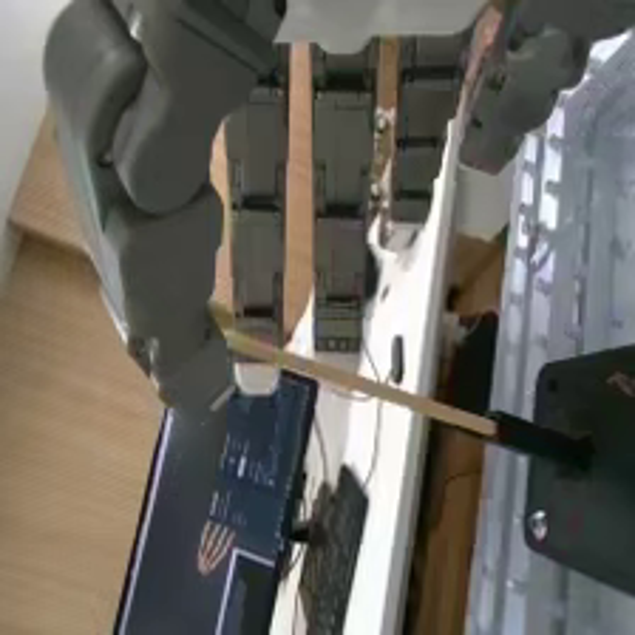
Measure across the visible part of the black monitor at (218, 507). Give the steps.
Real span: about 31.5 cm
Edges: (149, 491), (290, 524)
Apparent span = sqrt((290 - 149)^2 + (524 - 491)^2) = 145 px
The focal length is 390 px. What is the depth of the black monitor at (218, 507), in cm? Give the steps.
Distance from the camera = focal length * real span / apparent span = 390 * 31.5 / 145 = 84.7 cm
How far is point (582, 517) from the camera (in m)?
0.160
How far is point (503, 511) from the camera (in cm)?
24.0
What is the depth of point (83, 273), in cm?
253.8
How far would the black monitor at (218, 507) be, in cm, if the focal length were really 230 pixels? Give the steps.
Distance from the camera = focal length * real span / apparent span = 230 * 31.5 / 145 = 50.0 cm
